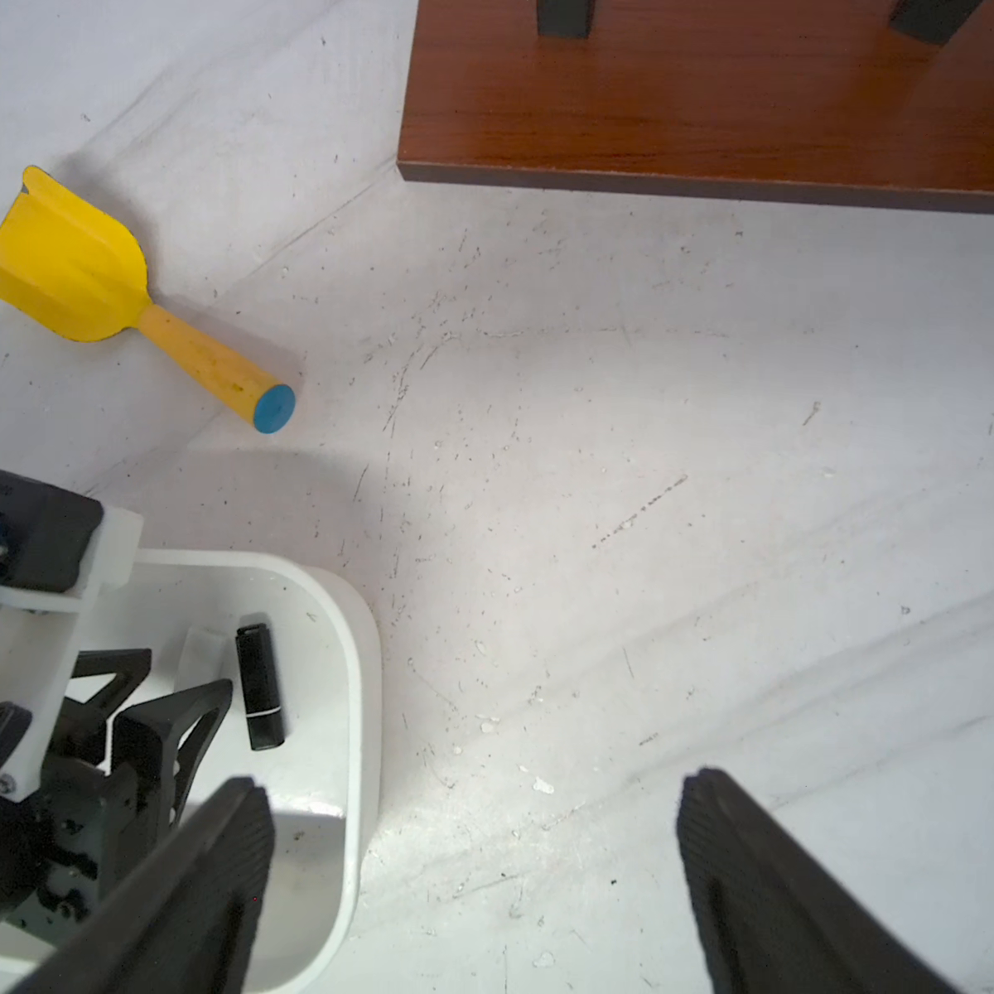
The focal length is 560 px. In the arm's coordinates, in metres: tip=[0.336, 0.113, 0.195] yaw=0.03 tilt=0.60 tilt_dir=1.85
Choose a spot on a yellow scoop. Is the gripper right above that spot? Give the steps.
Yellow scoop: pixel (61, 263)
Going straight down, the gripper lands at: (533, 645)
Error right in the picture ≈ -0.264 m
Error up in the picture ≈ 0.191 m
Picture right, in the arm's axes = (cos(yaw), sin(yaw)) = (cos(0.03), sin(0.03)) = (1.000, 0.030)
Picture up, in the arm's axes = (-sin(yaw), cos(yaw)) = (-0.030, 1.000)
Move = error right × picture right + error up × picture up = -0.264 × (1.000, 0.030) + 0.191 × (-0.030, 1.000) = (-0.270, 0.183) m
Target = tip + move = (0.336, 0.113) + (-0.270, 0.183) = (0.066, 0.296) m
Length of the move = √((-0.270)² + 0.183²) = 0.326 m
Lined up (within 0.02 m)? 0.326 ≥ 0.02, so no
